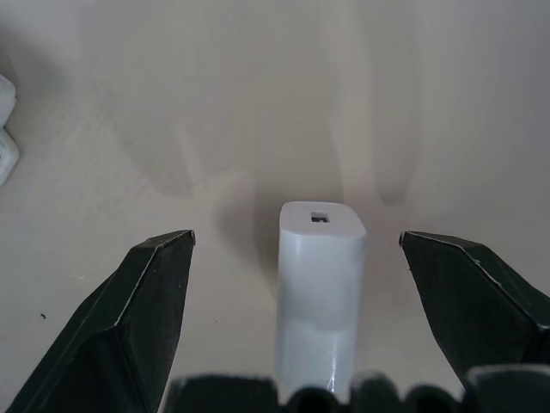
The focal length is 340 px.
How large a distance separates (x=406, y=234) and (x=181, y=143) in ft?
0.248

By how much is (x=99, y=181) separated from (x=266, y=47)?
70 millimetres

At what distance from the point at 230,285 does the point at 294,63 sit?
7.8 cm

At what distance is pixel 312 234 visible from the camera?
0.090m

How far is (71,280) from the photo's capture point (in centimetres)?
12.4

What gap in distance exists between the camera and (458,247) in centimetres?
7.8

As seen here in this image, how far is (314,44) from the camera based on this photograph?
0.103 metres

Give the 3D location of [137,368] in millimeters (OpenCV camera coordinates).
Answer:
(-25, 31, 64)

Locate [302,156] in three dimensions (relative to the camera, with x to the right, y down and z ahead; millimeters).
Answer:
(10, -17, 112)

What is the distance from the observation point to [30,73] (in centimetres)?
10.5

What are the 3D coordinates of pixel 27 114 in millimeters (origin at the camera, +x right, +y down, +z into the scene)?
(-79, -30, 109)

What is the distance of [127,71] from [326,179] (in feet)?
0.238

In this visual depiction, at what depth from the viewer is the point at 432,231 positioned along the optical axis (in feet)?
0.387

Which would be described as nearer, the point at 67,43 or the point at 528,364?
the point at 528,364

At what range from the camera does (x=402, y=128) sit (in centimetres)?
10.9

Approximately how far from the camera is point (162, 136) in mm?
111

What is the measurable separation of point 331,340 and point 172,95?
0.284 ft

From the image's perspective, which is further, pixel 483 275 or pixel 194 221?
pixel 194 221

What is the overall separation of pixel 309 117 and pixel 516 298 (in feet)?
0.240

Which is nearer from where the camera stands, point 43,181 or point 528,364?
point 528,364

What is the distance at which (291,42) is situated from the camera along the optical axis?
103 millimetres
